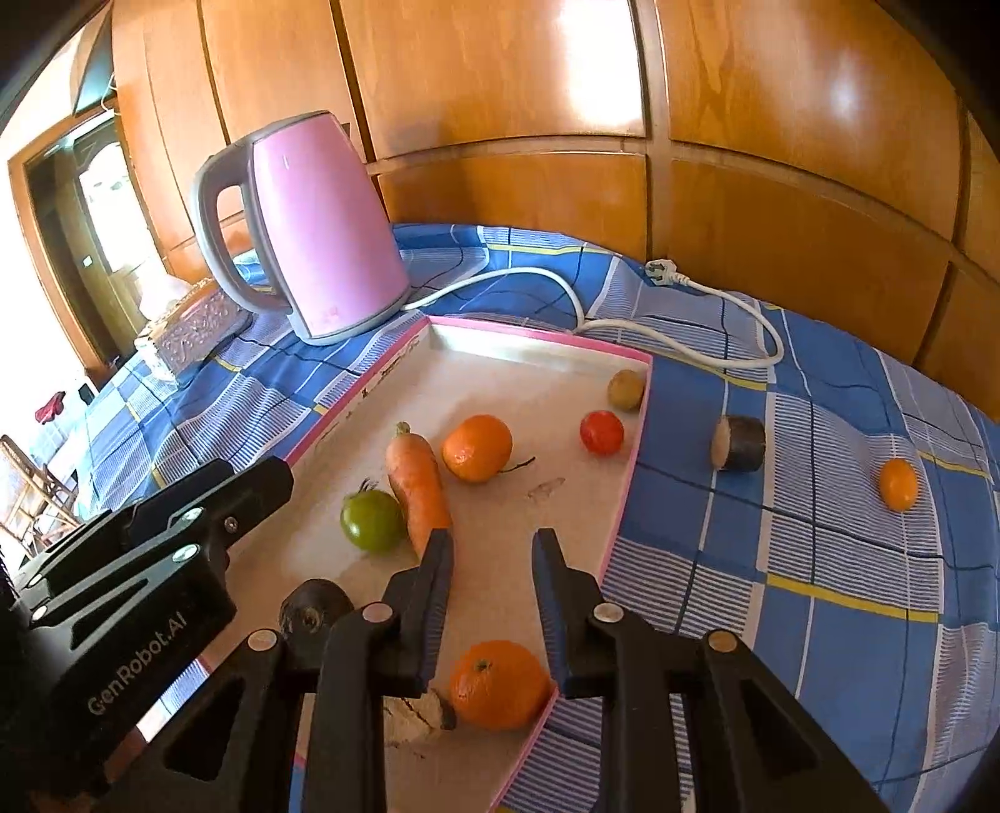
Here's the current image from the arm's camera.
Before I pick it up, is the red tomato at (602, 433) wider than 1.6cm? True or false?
true
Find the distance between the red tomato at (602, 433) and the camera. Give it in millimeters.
About 218mm from the camera.
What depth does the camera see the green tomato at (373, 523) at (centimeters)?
Around 18.3cm.
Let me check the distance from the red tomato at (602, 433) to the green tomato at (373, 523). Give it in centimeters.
I get 13.6cm.
